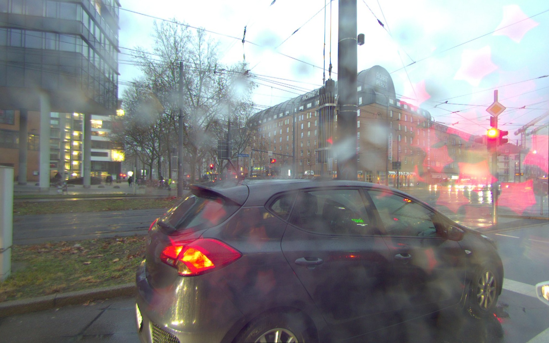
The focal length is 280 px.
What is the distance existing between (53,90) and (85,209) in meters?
24.2

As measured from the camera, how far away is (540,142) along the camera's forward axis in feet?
31.1

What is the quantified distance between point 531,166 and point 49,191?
32418 millimetres

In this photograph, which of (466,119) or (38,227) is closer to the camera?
(38,227)

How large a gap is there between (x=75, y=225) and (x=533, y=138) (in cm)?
1523

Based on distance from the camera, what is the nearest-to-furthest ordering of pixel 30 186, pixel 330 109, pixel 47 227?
pixel 330 109
pixel 47 227
pixel 30 186

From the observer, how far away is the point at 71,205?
47.3 ft

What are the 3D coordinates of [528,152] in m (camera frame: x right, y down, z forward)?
(8.57, -0.69, 9.59)

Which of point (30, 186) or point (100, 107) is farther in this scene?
point (100, 107)

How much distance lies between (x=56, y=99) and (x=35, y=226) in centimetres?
3169

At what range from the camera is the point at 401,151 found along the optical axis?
75.2m

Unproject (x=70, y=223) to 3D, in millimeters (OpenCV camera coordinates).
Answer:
(-6506, 1515, 8880)

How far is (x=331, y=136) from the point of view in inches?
241

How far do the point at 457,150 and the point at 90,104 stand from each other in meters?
39.8

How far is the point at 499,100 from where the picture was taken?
9.95 m

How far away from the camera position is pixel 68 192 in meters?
24.9

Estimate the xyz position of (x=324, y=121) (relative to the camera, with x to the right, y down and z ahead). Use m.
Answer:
(1.05, -1.09, 6.15)

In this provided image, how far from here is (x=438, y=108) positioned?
1094cm

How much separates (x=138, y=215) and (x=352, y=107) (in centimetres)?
903

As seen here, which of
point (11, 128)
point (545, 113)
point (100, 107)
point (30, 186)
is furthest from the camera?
point (11, 128)

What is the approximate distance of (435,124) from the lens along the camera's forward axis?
11109 millimetres

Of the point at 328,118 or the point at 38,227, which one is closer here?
the point at 328,118

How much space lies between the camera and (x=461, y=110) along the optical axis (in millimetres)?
10623
